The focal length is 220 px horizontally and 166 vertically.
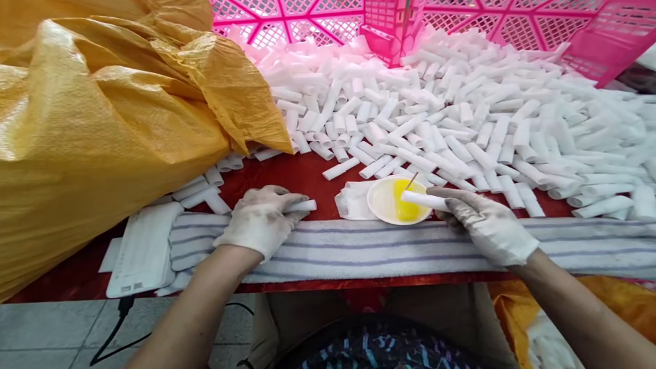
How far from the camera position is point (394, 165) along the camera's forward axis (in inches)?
14.88

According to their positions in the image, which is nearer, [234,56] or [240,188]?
[234,56]

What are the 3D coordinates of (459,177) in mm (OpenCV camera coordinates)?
(220, -16, 347)

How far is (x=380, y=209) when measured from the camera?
0.343m

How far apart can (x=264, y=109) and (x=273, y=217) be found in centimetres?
19.8

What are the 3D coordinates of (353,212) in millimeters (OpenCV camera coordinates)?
(43, 58, 359)

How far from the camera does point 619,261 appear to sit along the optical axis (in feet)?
0.895

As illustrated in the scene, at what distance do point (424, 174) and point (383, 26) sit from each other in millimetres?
453

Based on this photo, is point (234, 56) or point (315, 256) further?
point (315, 256)

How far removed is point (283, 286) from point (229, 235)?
0.124m

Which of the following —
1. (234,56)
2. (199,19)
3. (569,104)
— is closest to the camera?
(234,56)

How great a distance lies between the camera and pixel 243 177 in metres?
0.417

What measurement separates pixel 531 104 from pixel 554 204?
0.803ft

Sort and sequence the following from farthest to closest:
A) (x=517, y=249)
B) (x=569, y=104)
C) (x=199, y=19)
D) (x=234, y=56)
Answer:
(x=569, y=104)
(x=199, y=19)
(x=234, y=56)
(x=517, y=249)

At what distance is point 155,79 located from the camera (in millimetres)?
229

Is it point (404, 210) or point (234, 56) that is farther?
point (404, 210)

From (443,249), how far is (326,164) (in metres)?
0.258

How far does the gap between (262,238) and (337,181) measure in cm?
17.3

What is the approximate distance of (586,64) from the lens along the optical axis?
0.422 meters

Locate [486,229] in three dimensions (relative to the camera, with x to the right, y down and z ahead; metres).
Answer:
(0.174, 0.065, 0.235)

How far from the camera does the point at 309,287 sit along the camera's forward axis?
32.4 centimetres

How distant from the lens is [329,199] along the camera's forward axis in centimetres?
37.6

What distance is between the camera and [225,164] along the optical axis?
41.5 cm
